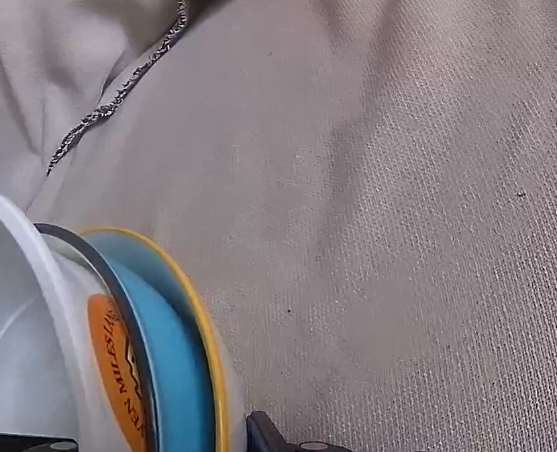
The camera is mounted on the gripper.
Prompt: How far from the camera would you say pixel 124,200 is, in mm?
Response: 306 mm.

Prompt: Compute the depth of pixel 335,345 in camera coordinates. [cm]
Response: 16.3 cm.

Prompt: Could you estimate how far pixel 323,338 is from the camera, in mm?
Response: 167 mm.

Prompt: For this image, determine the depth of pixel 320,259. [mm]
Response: 183 mm.

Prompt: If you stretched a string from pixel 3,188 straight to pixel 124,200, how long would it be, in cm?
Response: 25.8 cm.

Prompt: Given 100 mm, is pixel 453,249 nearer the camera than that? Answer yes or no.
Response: No.

